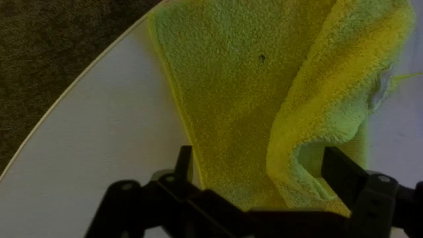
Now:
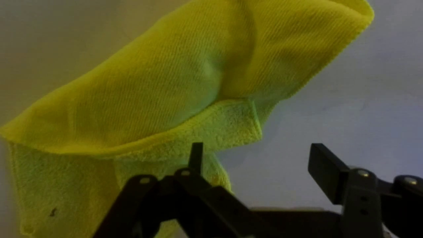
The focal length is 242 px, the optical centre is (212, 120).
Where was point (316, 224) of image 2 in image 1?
on the gripper
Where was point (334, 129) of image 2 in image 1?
out of view
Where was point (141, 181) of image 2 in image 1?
on the gripper
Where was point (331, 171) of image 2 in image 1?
on the gripper
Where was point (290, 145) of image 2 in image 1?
out of view
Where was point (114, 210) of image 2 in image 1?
on the gripper
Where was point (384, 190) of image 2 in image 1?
on the gripper
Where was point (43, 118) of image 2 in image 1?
hidden
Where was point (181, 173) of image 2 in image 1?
on the gripper
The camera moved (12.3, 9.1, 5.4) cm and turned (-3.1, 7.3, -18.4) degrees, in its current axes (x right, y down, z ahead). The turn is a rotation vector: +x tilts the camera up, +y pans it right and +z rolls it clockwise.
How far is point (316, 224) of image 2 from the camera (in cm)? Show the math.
In image 1: it moves with the camera, so can't triangulate
Depth by eye ≈ 8.8 cm
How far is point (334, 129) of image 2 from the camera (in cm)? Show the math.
In image 1: out of view, so can't triangulate
Depth by eye ≈ 24.0 cm
